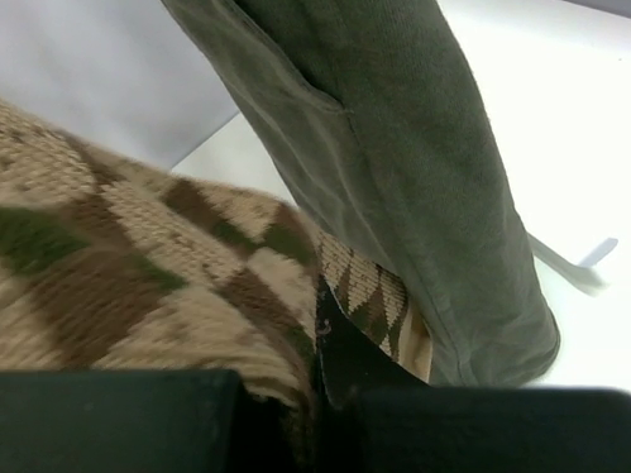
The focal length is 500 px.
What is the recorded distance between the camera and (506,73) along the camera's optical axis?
0.469 metres

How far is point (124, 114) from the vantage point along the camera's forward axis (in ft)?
1.889

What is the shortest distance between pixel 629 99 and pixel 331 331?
407 mm

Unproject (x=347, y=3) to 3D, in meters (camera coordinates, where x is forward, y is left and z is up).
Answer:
(0.102, -0.007, 0.049)

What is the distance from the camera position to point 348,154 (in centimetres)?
13.8

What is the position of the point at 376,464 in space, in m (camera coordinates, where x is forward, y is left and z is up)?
(0.031, -0.004, -0.014)

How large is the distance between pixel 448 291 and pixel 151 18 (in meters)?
0.498

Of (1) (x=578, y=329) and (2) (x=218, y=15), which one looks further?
(1) (x=578, y=329)

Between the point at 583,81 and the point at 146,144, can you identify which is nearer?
the point at 583,81

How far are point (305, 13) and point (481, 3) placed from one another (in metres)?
0.518

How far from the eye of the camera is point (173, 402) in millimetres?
33

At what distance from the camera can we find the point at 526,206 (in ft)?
1.233

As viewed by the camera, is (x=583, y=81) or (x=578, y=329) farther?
(x=583, y=81)

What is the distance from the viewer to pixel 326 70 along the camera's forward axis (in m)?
0.117

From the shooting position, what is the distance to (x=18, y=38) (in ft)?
1.582

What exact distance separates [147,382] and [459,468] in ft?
0.070

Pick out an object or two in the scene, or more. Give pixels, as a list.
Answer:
- argyle sock [80, 261]

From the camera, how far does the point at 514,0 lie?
52.3cm
